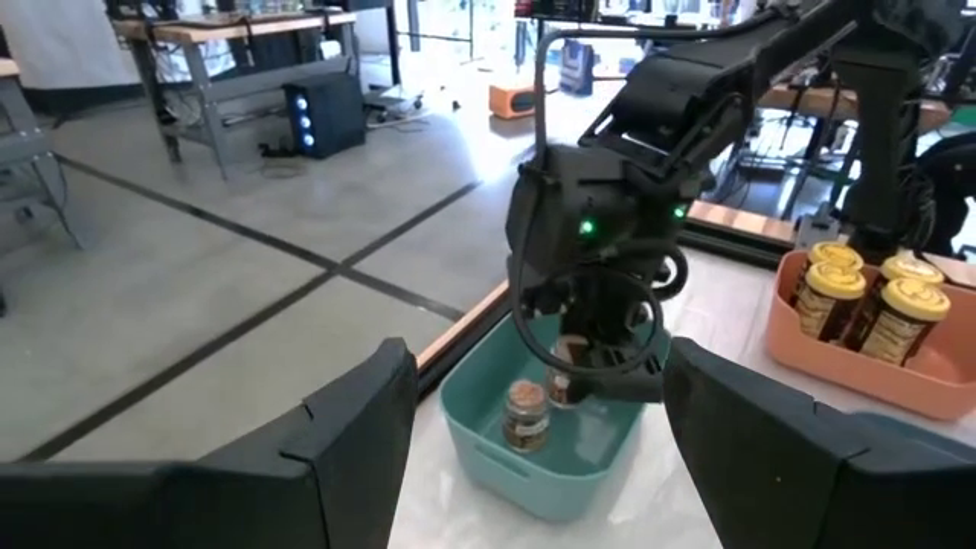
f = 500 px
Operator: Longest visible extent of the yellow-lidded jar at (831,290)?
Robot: 7.7 cm
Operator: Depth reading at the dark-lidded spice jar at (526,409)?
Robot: 40.4 cm
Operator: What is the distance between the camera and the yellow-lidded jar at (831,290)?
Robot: 47.3 cm
